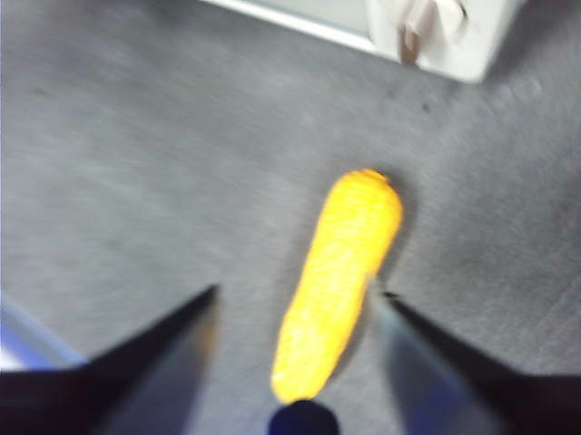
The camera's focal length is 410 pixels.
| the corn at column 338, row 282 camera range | 22.0 centimetres |
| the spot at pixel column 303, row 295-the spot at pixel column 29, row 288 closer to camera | The spot at pixel column 303, row 295 |
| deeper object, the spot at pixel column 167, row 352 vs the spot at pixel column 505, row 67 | The spot at pixel column 505, row 67 |
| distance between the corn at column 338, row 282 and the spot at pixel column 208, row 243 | 10.1 centimetres |
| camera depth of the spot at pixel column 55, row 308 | 29.6 centimetres |
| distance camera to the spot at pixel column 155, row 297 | 27.9 centimetres |
